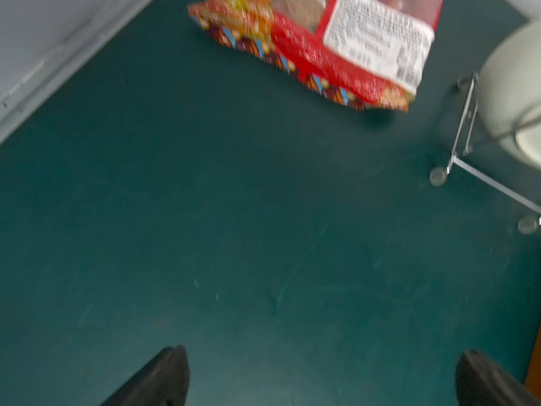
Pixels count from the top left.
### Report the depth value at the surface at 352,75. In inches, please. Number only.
10.5

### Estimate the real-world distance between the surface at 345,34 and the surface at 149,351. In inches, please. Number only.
11.1

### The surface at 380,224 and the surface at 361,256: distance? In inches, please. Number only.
1.3

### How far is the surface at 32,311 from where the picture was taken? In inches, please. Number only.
9.4

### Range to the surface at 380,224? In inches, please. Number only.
10.7

